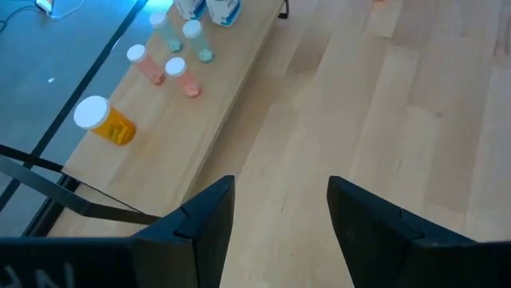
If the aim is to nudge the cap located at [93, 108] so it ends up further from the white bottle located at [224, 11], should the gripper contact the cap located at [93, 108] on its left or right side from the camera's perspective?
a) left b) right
b
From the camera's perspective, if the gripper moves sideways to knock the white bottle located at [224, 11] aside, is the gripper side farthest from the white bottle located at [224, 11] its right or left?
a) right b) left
a
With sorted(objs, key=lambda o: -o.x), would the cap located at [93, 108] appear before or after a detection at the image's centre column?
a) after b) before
a
